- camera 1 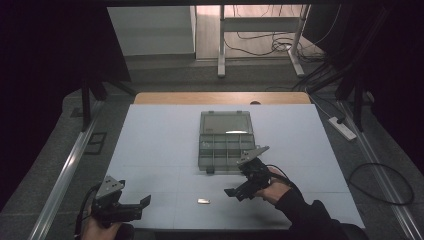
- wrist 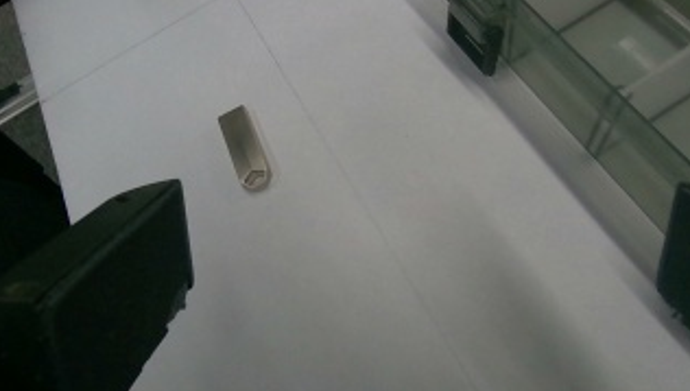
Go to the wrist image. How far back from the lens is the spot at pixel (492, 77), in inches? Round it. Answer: about 7 in
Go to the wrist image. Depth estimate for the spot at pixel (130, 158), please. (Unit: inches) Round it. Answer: about 8 in
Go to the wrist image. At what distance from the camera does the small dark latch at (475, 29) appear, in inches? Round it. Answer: about 6 in
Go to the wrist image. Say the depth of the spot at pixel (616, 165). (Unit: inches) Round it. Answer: about 6 in
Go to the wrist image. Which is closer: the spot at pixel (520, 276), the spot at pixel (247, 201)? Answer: the spot at pixel (520, 276)
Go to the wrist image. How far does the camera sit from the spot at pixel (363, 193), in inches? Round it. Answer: about 7 in
